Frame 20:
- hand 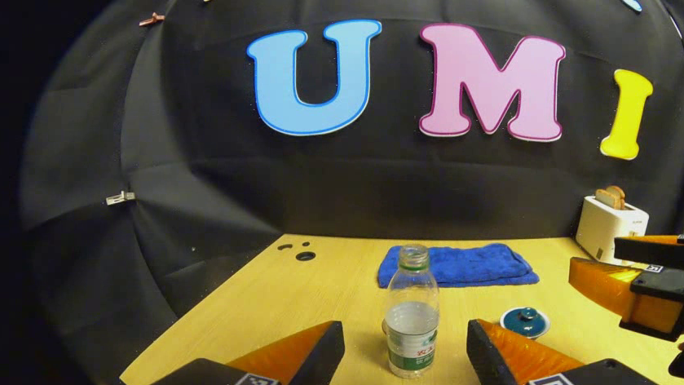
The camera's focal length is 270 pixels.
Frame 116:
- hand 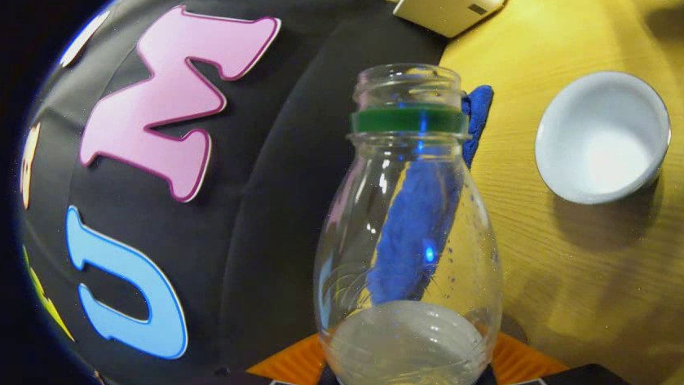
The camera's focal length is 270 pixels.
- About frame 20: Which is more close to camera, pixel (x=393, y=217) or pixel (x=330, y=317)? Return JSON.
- {"answer": "pixel (x=330, y=317)"}
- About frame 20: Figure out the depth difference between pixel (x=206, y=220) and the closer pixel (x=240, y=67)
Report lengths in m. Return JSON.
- {"answer_m": 0.149}
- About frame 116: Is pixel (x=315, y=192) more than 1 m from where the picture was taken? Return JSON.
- {"answer": false}
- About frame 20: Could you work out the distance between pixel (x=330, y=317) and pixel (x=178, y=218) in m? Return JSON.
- {"answer_m": 0.597}
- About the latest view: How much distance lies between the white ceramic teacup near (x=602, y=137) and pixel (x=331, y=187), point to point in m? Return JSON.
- {"answer_m": 0.371}
